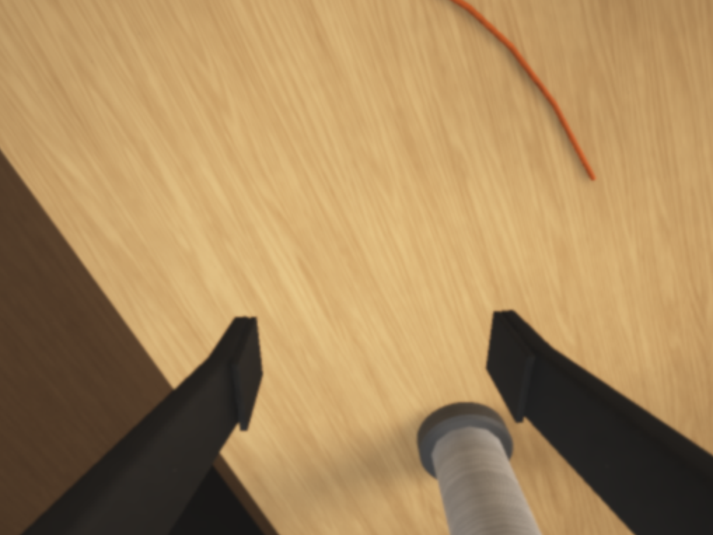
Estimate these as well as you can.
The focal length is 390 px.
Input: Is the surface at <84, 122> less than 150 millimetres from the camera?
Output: nope
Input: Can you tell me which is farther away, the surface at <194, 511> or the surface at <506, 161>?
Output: surface at <194, 511>
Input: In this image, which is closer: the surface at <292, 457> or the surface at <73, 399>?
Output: surface at <292, 457>
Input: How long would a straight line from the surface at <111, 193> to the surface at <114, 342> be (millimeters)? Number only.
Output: 1068
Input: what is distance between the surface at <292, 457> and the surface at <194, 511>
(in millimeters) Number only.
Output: 1058
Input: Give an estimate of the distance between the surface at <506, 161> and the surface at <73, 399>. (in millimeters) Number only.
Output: 1493
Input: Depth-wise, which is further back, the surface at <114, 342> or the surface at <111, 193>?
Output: surface at <114, 342>
